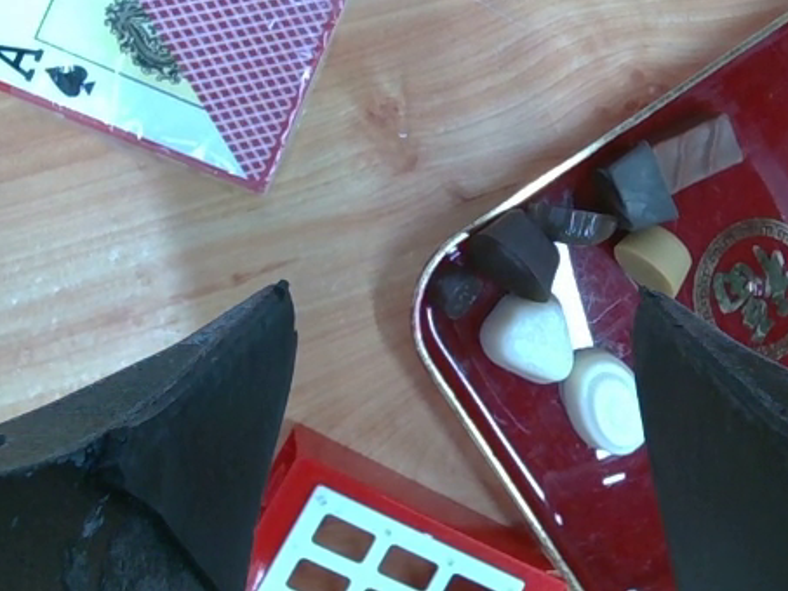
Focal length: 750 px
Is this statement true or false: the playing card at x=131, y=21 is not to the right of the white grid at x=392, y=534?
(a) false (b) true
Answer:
(b) true
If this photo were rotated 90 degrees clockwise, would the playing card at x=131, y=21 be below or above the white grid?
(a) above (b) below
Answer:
(a) above
